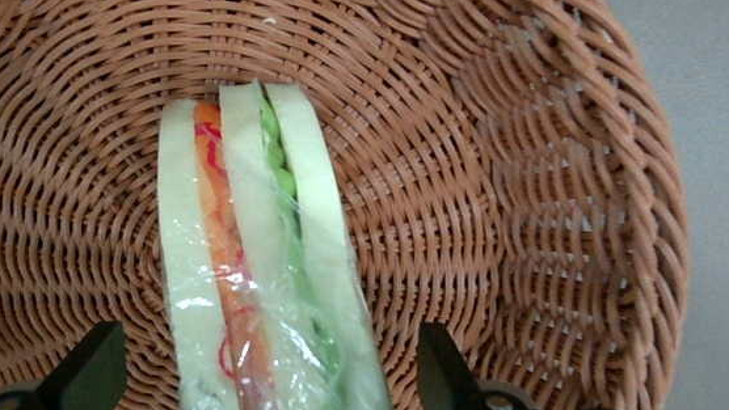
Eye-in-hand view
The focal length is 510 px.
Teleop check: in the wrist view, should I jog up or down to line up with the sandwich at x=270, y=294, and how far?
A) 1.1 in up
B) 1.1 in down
A) 1.1 in up
